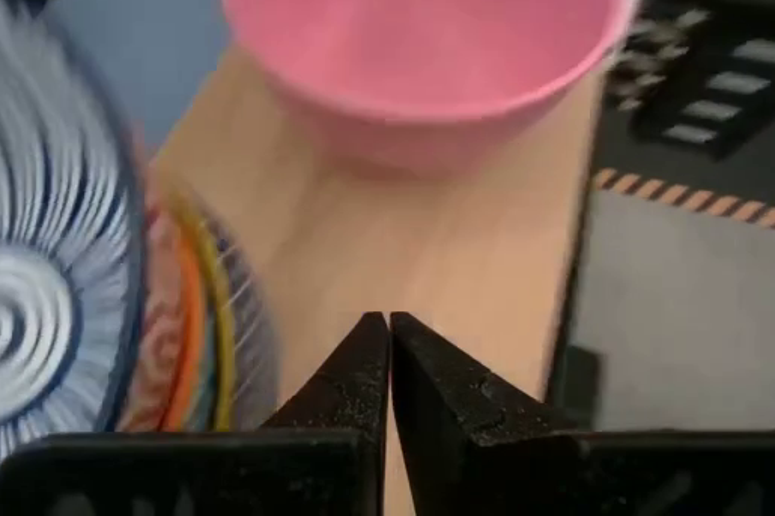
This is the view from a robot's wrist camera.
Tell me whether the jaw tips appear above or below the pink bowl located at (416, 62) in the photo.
Below
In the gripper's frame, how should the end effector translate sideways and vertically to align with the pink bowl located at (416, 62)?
Right 25 mm and up 61 mm
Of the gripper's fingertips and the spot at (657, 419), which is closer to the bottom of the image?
The spot at (657, 419)
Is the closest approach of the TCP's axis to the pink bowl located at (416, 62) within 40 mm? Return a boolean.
False
